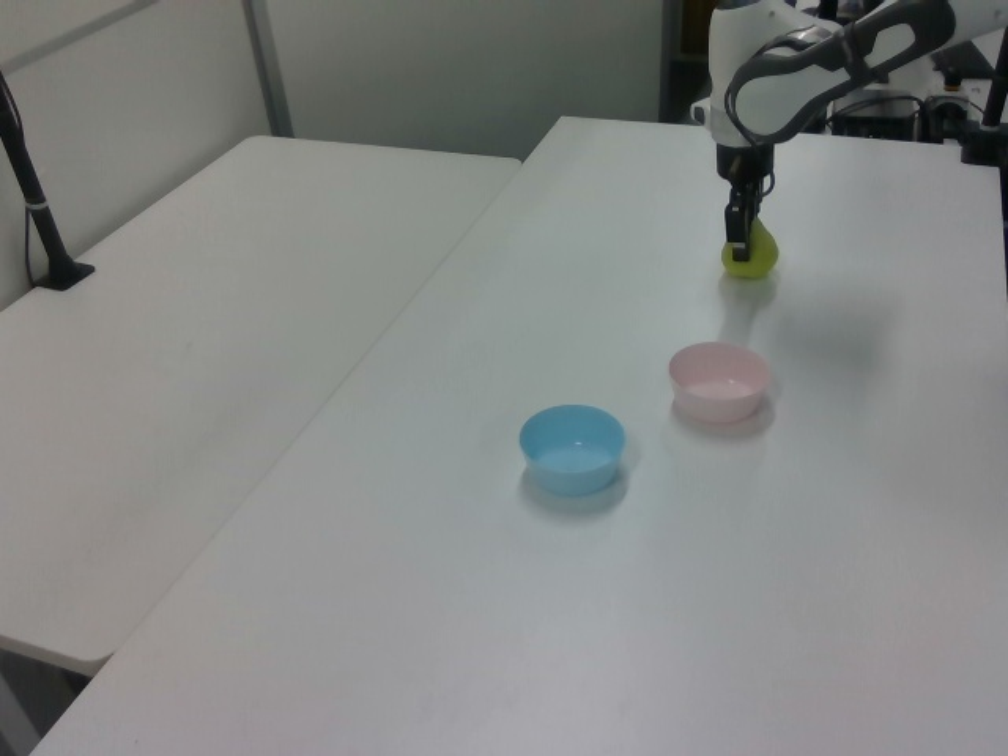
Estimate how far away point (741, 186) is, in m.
1.273
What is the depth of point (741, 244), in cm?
133.2
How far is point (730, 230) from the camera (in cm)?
129.3
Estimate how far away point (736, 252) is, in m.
1.337
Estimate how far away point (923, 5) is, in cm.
94.4
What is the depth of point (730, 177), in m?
1.273
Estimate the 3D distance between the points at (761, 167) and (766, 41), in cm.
17.0
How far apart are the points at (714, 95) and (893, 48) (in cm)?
27.7
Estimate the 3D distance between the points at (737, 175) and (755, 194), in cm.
4.6
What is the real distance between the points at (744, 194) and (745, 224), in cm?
4.0
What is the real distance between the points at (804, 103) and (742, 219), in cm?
23.6
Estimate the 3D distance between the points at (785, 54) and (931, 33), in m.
0.163
